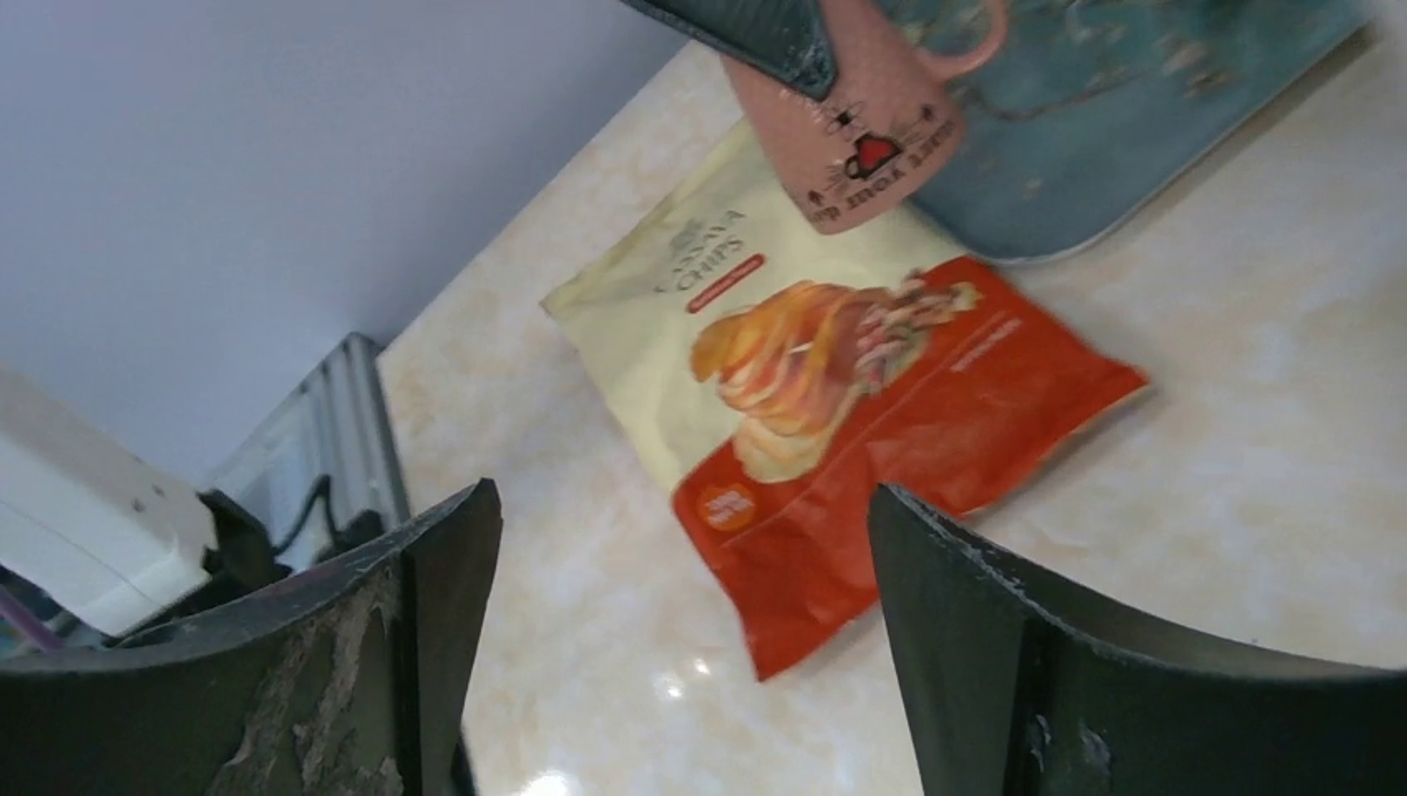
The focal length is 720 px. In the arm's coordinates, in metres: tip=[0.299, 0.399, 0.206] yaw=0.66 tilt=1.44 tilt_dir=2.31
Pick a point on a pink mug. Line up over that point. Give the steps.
Pink mug: pixel (856, 148)
Spot straight below the gripper: (932, 664)
Offset right in the picture ≈ 0.033 m, after correcting for the viewing angle (in raw pixels, the point is left of the landing spot)
Offset up in the picture ≈ 0.160 m
Picture right, in the arm's axes = (cos(yaw), sin(yaw)) = (cos(0.66), sin(0.66)) = (0.790, 0.613)
Picture up, in the arm's axes = (-sin(yaw), cos(yaw)) = (-0.613, 0.790)
Move = offset right × picture right + offset up × picture up = 0.033 × (0.790, 0.613) + 0.160 × (-0.613, 0.790) = (-0.072, 0.147) m
New position = tip + move = (0.299, 0.399) + (-0.072, 0.147) = (0.227, 0.546) m
Distance to move = √((-0.072)² + 0.147²) = 0.164 m
Lined up already (within 0.02 m)? 0.164 ≥ 0.02, so no
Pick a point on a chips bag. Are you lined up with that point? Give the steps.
Chips bag: pixel (818, 365)
Spot straight below the gripper: (932, 664)
Offset right in the picture ≈ -0.025 m
Offset up in the picture ≈ 0.138 m
Picture right, in the arm's axes = (cos(yaw), sin(yaw)) = (cos(0.66), sin(0.66)) = (0.790, 0.613)
Picture up, in the arm's axes = (-sin(yaw), cos(yaw)) = (-0.613, 0.790)
Move = offset right × picture right + offset up × picture up = -0.025 × (0.790, 0.613) + 0.138 × (-0.613, 0.790) = (-0.104, 0.094) m
New position = tip + move = (0.299, 0.399) + (-0.104, 0.094) = (0.195, 0.493) m
Distance to move = √((-0.104)² + 0.094²) = 0.140 m
Lined up (within 0.02 m)? 0.140 ≥ 0.02, so no
